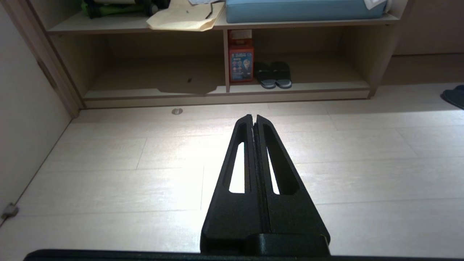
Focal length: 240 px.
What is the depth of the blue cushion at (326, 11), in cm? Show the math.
True span: about 70.2 cm
Endpoints: (226, 11), (382, 11)
Span in pixels = 382 - 226 = 156 px
Depth = focal length * true span / span in pixels = 240 * 70.2 / 156 = 108.0 cm
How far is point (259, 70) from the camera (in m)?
1.38
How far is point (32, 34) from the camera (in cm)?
98.7
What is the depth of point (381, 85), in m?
1.45
